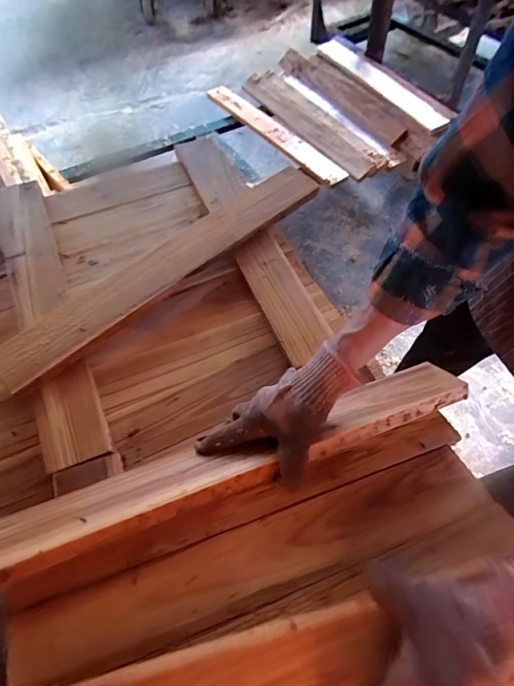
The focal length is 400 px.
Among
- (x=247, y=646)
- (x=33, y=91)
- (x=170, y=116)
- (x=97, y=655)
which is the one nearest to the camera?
(x=247, y=646)

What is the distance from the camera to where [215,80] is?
2182mm

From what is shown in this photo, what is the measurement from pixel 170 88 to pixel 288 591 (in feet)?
7.357

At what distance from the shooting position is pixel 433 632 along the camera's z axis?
273 mm

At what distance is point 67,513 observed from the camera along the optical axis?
38.1 cm

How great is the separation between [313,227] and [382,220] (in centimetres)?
24.8

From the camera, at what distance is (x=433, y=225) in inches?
13.95

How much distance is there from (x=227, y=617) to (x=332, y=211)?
130.9 cm

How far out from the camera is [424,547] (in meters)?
0.387

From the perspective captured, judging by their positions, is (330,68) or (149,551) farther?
(330,68)

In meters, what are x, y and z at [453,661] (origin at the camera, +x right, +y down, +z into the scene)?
(0.133, 0.215, 0.260)

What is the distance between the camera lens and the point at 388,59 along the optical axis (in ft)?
6.918

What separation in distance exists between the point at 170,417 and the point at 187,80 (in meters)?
2.076

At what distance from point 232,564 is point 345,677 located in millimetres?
131

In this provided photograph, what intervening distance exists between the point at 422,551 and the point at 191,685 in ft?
0.775

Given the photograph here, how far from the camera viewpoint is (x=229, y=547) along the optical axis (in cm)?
39.0

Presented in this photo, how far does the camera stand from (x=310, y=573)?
376 millimetres

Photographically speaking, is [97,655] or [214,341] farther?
[214,341]

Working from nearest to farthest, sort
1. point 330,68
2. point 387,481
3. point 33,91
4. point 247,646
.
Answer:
point 247,646
point 387,481
point 330,68
point 33,91

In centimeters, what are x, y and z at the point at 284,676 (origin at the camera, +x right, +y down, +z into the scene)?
(2.2, 26.0, 30.5)

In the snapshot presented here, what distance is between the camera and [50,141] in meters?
1.786

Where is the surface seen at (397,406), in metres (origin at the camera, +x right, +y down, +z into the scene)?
(0.151, 0.068, 0.426)

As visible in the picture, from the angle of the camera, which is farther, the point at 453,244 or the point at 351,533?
the point at 351,533
